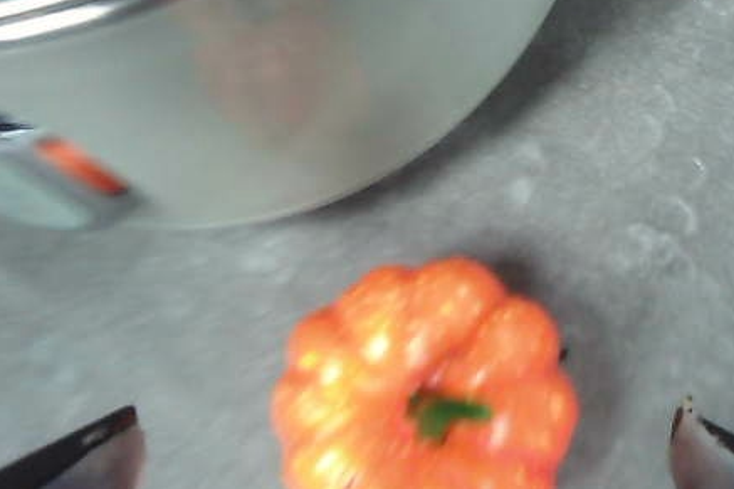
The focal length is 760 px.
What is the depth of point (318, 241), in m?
0.262
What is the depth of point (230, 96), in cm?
16.2
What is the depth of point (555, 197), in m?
0.251
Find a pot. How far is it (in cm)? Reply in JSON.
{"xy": [152, 52], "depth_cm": 14.2}
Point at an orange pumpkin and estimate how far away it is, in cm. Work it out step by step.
Pixel: (427, 410)
Endpoints: (276, 430), (574, 394)
Apparent size = sqrt((574 - 276)**2 + (430 - 394)**2) = 300 px
Physical size ~ 8.0 cm
Distance = focal length * physical size / apparent size = 760 * 8.0 / 300 = 20.3 cm
